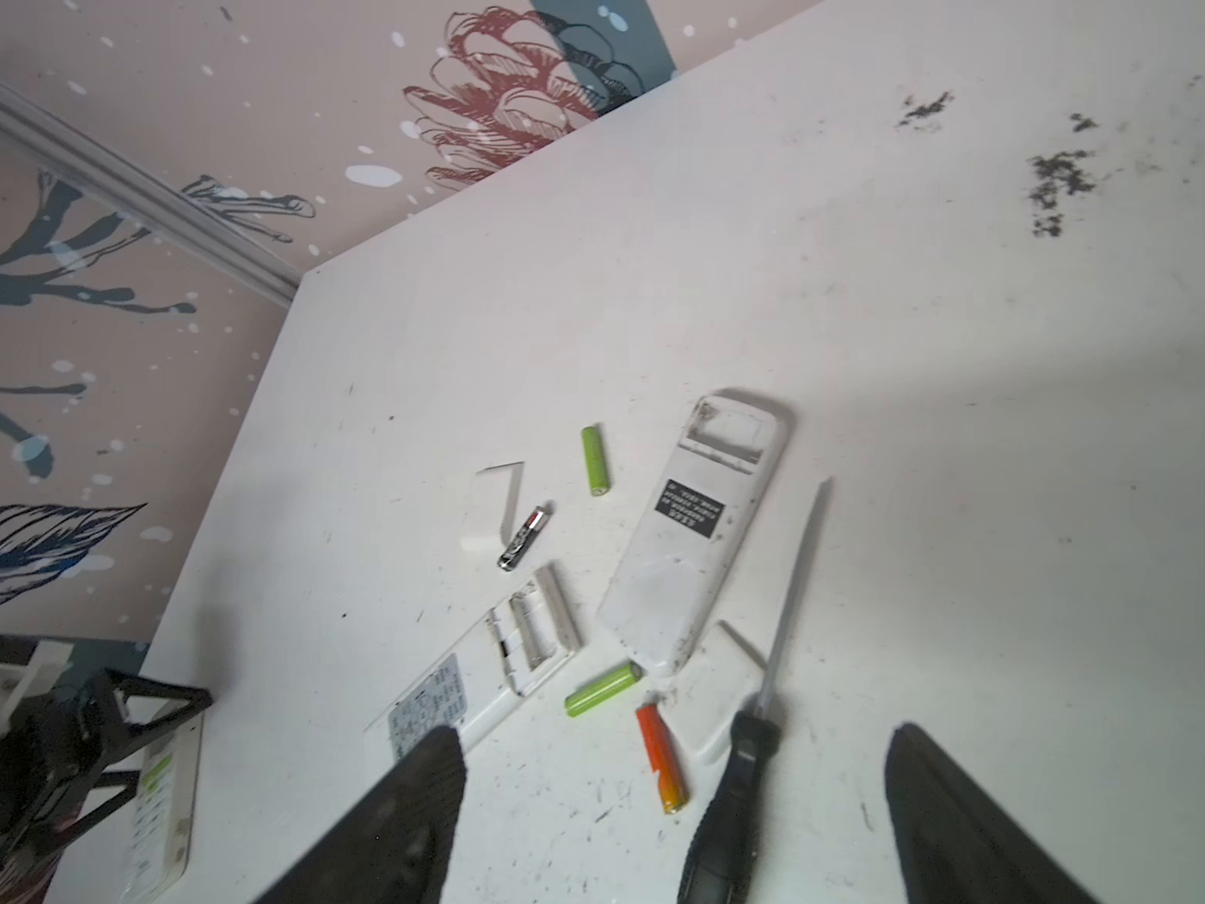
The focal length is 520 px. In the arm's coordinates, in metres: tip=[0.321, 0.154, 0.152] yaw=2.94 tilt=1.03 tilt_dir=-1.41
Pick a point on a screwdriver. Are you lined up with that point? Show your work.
Screwdriver: pixel (721, 854)
Going straight down, the gripper lands at: (854, 738)
Offset right in the picture ≈ -0.054 m
Offset up in the picture ≈ -0.037 m
Picture right, in the arm's axes = (cos(yaw), sin(yaw)) = (cos(2.94), sin(2.94)) = (-0.980, 0.200)
Picture up, in the arm's axes = (-sin(yaw), cos(yaw)) = (-0.200, -0.980)
Move = offset right * picture right + offset up * picture up = -0.054 * (-0.980, 0.200) + (-0.037) * (-0.200, -0.980) = (0.060, 0.025) m
New position = tip + move = (0.321, 0.154) + (0.060, 0.025) = (0.381, 0.179) m
Distance to move = sqrt(0.060^2 + 0.025^2) = 0.065 m
Lined up (within 0.02 m)? 0.065 >= 0.02, so no
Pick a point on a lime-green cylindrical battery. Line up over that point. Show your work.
Lime-green cylindrical battery: pixel (603, 687)
Going straight down, the gripper lands at: (854, 738)
Offset right in the picture ≈ -0.117 m
Offset up in the picture ≈ 0.022 m
Picture right, in the arm's axes = (cos(yaw), sin(yaw)) = (cos(2.94), sin(2.94)) = (-0.980, 0.200)
Picture up, in the arm's axes = (-sin(yaw), cos(yaw)) = (-0.200, -0.980)
Move = offset right * picture right + offset up * picture up = -0.117 * (-0.980, 0.200) + 0.022 * (-0.200, -0.980) = (0.110, -0.045) m
New position = tip + move = (0.321, 0.154) + (0.110, -0.045) = (0.431, 0.109) m
Distance to move = sqrt(0.110^2 + (-0.045)^2) = 0.119 m
Lined up before moving (within 0.02 m)? 0.119 >= 0.02, so no
